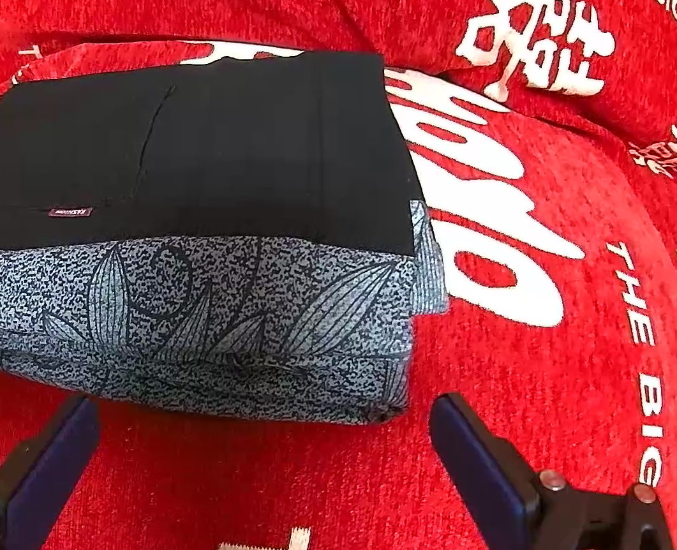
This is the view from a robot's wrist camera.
Out of the spot at pixel (x=570, y=196) and the spot at pixel (x=237, y=443), the one further from the camera is the spot at pixel (x=570, y=196).
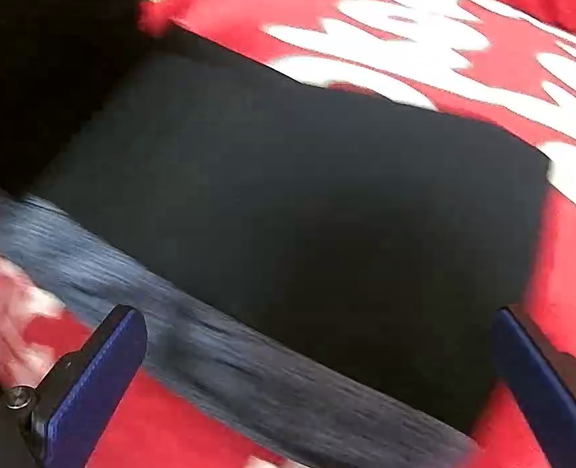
Out of the spot at pixel (x=159, y=3) and the spot at pixel (x=229, y=374), the one further from the camera is the spot at pixel (x=159, y=3).
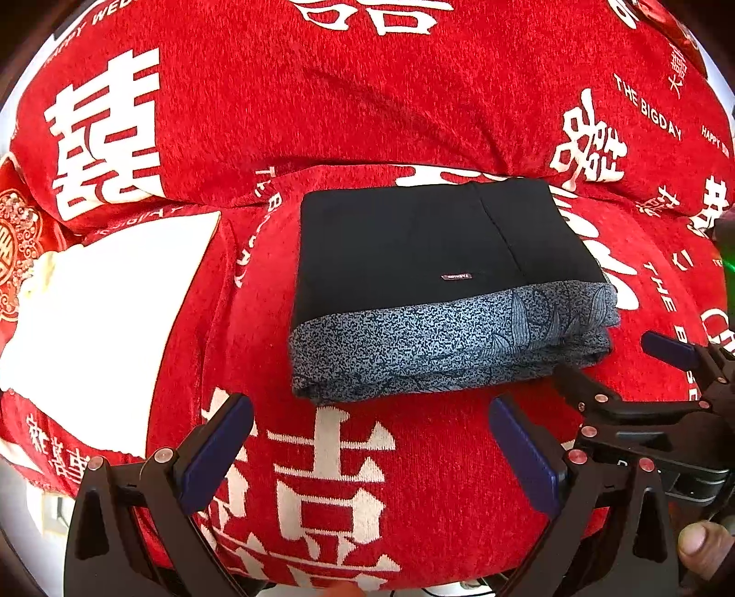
Out of the spot at pixel (x=169, y=285) and the spot at pixel (x=454, y=318), the one further from the camera is the spot at pixel (x=169, y=285).
